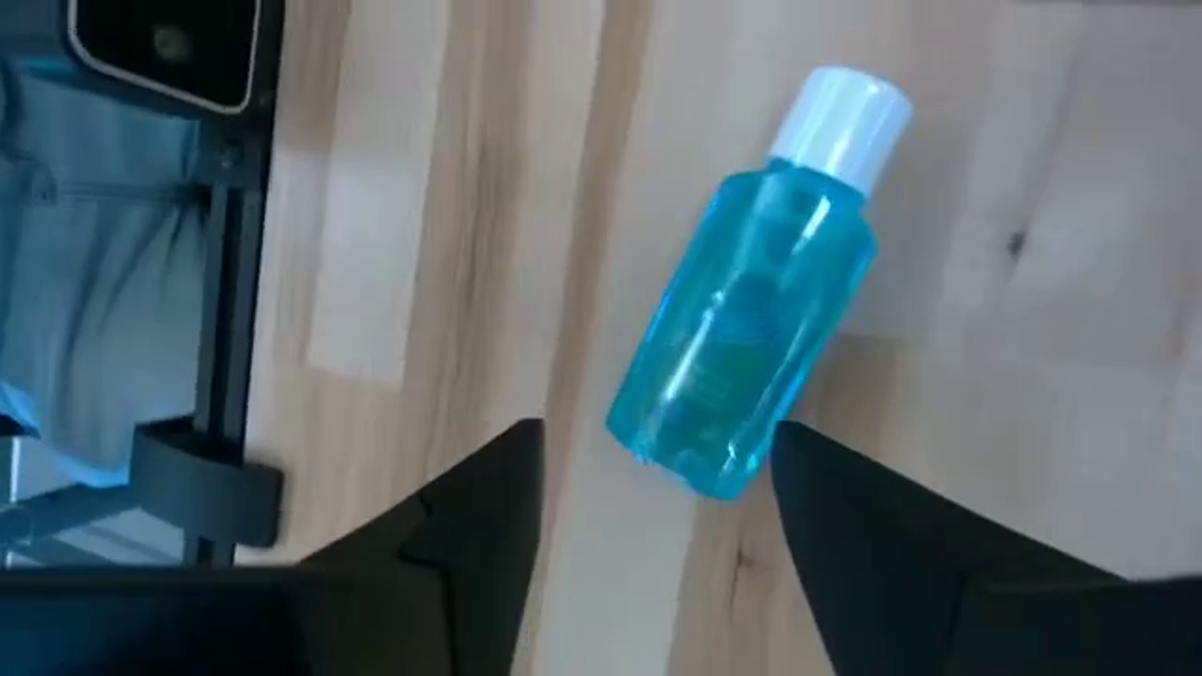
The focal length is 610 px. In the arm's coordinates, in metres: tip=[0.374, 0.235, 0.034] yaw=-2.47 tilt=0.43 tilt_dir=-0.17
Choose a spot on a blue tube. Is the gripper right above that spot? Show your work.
Blue tube: at (744, 323)
Spot straight below the gripper: (679, 425)
Error right in the image ≈ 0.013 m
Error up in the image ≈ 0.021 m
Image right, in the arm's axes = (cos(yaw), sin(yaw)) = (cos(-2.47), sin(-2.47)) = (-0.783, -0.622)
Image up, in the arm's axes = (-sin(yaw), cos(yaw)) = (0.622, -0.783)
Move = error right · image right + error up · image up = 0.013 · (-0.783, -0.622) + 0.021 · (0.622, -0.783) = (0.003, -0.025) m
Target = tip + move = (0.374, 0.235) + (0.003, -0.025) = (0.377, 0.210) m
Length of the move = √(0.003² + (-0.025)²) = 0.025 m
Lined up (within 0.02 m)? 0.025 ≥ 0.02, so no
